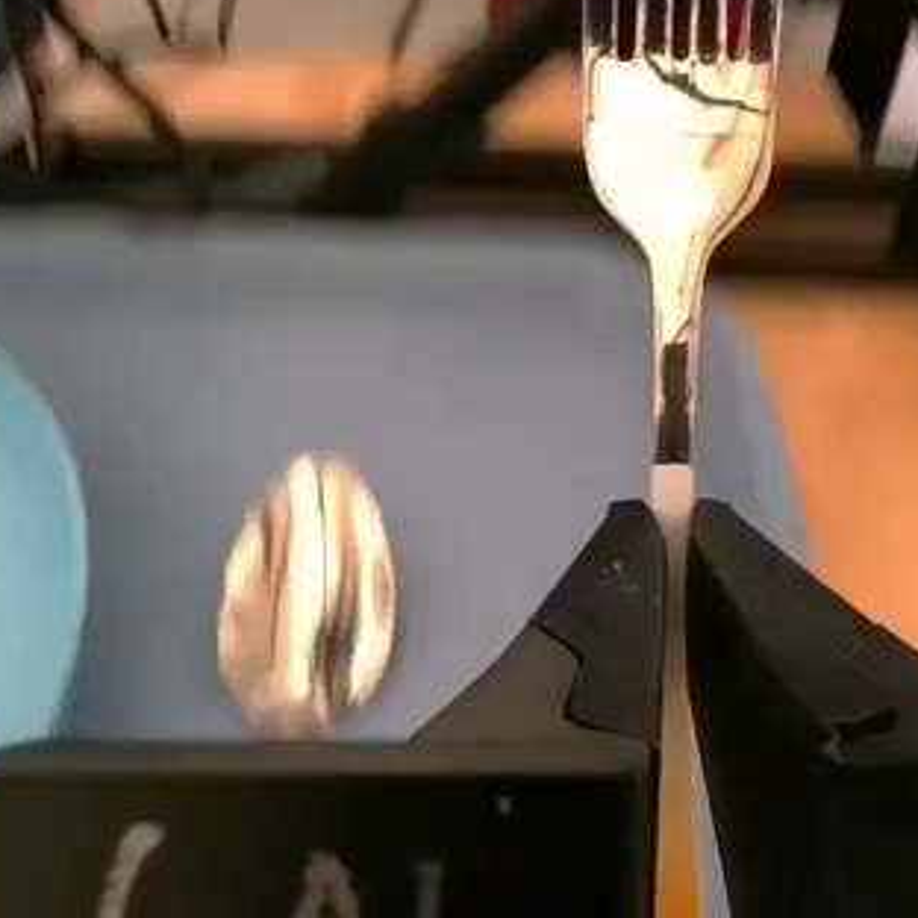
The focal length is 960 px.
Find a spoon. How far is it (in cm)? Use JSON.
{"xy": [307, 613], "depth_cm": 21.8}
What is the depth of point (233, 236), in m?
0.33
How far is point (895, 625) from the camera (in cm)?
24.9
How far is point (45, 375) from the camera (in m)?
0.29
